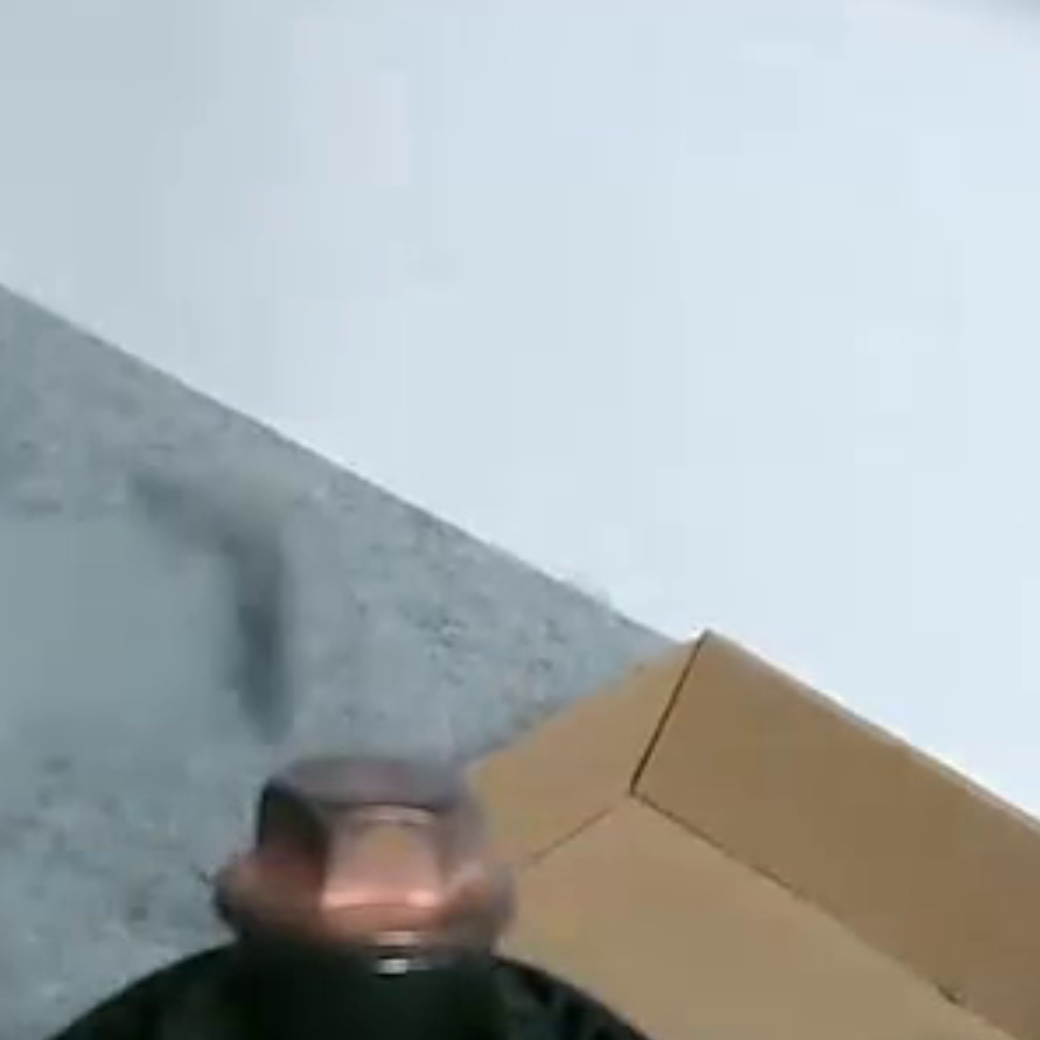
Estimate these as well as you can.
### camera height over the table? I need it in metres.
0.212

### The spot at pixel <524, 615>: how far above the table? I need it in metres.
0.000

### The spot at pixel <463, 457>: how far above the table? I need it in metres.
0.022

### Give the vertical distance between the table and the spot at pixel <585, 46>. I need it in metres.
0.152

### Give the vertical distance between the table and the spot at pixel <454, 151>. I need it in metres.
0.110

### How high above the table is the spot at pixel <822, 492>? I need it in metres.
0.064

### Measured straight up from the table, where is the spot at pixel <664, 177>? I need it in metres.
0.128

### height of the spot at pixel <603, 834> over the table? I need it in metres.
0.000

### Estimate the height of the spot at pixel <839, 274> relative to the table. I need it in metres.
0.123

